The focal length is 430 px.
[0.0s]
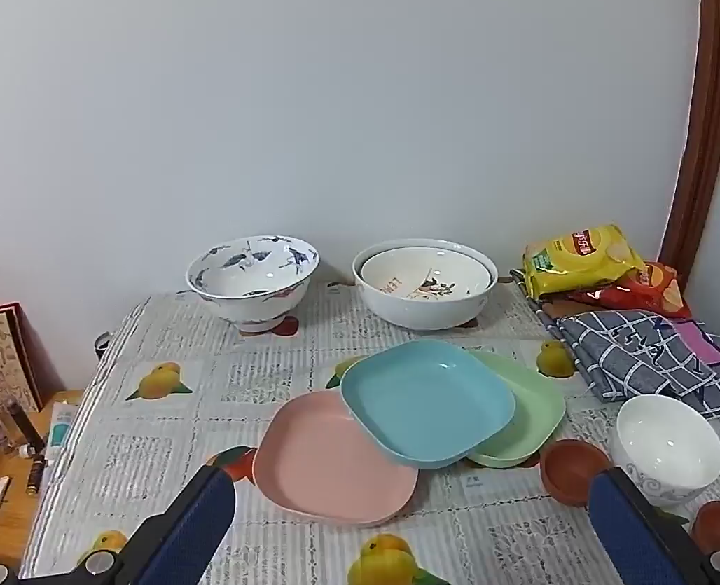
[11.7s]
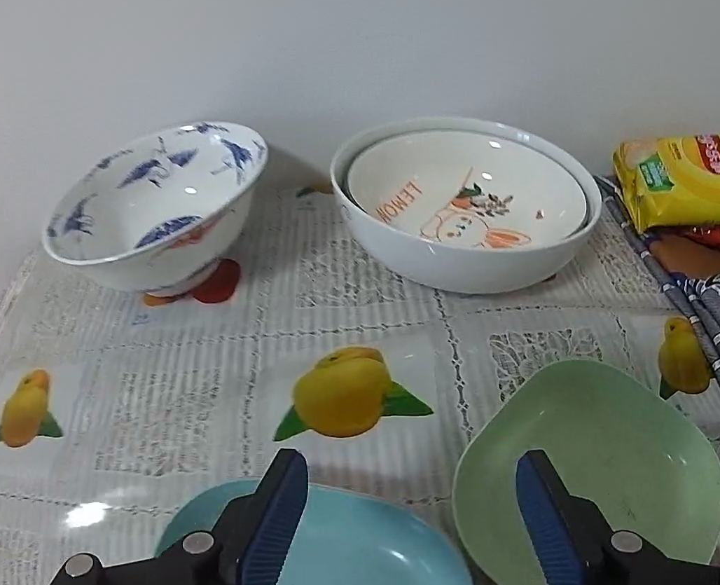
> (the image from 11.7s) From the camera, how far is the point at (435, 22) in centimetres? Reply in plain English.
It's roughly 31.1 cm from the lens.
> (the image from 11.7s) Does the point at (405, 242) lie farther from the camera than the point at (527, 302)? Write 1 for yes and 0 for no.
0
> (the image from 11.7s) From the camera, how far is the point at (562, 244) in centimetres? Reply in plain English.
Estimated at 23.0 cm.
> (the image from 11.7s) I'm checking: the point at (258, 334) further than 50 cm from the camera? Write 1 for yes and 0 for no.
0
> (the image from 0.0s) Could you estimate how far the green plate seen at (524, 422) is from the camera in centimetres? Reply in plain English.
The green plate seen at (524, 422) sits about 40.6 cm away.
